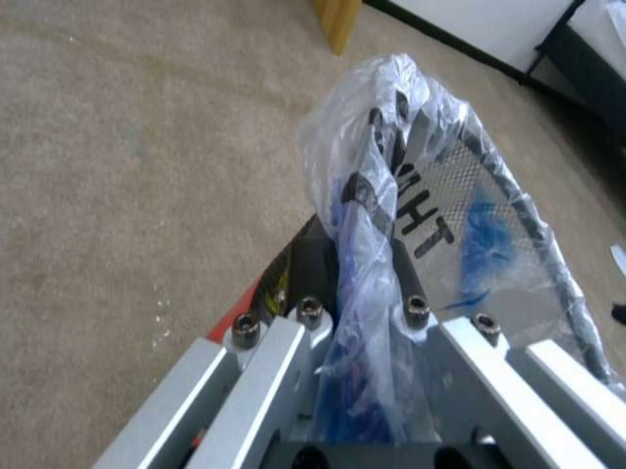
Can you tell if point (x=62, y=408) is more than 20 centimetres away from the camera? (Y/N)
Y
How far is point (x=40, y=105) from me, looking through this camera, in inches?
20.6
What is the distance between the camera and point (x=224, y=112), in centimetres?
71.2
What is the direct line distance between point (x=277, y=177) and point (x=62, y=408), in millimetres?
458
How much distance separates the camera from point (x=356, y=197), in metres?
0.115
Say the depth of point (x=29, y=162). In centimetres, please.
47.0
